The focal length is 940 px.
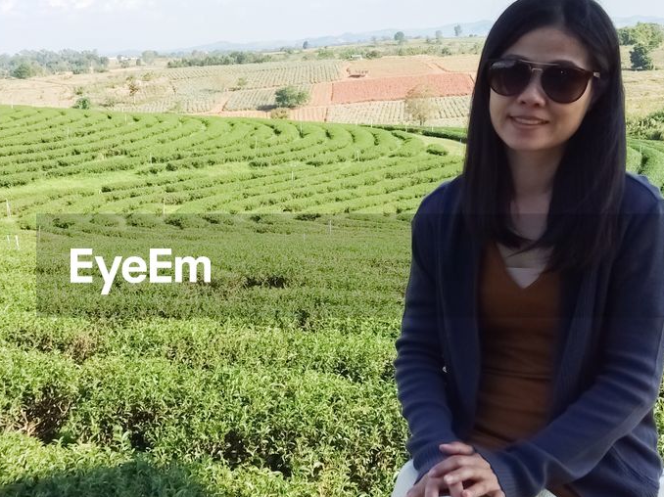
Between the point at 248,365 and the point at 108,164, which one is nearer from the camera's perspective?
the point at 248,365

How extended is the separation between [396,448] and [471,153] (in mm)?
2115

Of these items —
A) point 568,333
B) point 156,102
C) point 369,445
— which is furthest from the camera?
point 156,102

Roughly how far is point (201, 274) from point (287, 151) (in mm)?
25202

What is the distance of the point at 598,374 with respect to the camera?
1547 millimetres

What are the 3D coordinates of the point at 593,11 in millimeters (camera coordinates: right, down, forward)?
(421, -385, 1586)

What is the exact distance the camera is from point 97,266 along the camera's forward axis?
33.6 feet

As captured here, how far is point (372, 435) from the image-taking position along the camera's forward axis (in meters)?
3.59

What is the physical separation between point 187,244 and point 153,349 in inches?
425

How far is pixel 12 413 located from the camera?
153 inches

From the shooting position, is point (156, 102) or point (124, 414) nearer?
point (124, 414)

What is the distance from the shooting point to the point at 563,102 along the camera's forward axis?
158cm

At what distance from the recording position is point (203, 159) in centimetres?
3251

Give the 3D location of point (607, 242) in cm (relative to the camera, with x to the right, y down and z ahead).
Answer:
(43, -1, 153)

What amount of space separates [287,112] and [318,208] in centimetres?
1369

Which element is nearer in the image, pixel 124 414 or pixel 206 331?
pixel 124 414

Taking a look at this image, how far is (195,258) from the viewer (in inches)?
399

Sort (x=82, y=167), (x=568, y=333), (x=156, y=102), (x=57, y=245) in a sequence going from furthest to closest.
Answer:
(x=156, y=102) > (x=82, y=167) > (x=57, y=245) > (x=568, y=333)

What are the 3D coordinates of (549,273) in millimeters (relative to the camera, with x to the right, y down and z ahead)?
(353, 41, 1582)

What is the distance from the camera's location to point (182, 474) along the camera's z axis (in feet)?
9.68

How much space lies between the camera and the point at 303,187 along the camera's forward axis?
29440 millimetres

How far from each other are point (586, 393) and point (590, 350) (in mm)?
82

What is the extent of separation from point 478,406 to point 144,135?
3461 cm
